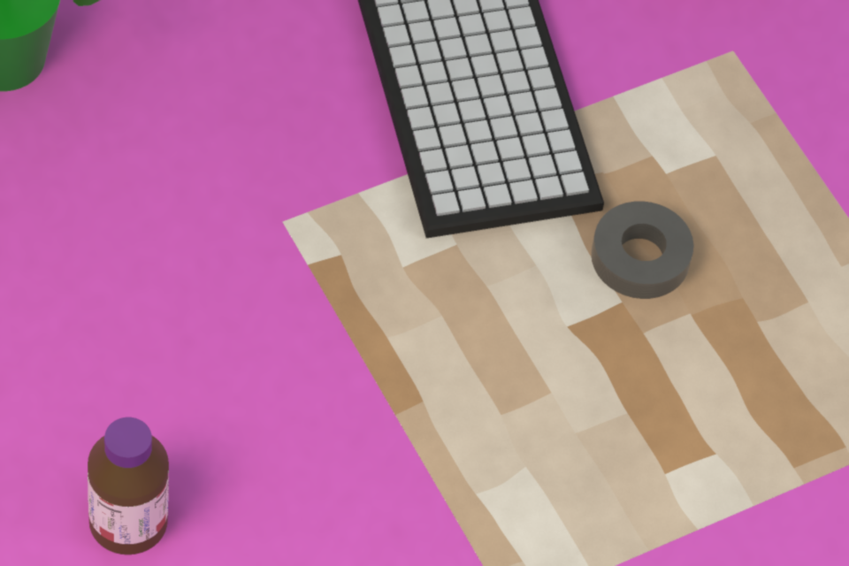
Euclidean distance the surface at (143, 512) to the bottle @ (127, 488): 3 cm
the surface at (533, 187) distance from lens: 232 cm
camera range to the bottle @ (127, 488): 209 cm
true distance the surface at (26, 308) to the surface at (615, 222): 42 cm
